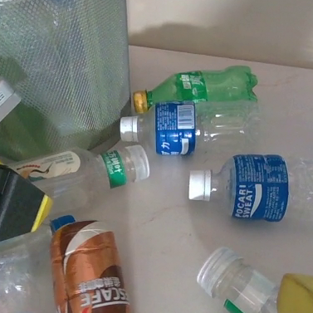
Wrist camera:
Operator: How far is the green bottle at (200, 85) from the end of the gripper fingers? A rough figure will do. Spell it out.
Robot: thirty-six centimetres
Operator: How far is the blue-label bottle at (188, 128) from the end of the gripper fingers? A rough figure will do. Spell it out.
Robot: twenty-nine centimetres
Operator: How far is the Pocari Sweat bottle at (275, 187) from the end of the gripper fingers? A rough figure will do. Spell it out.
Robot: twenty-three centimetres
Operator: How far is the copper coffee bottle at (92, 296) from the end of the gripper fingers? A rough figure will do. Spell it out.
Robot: sixteen centimetres
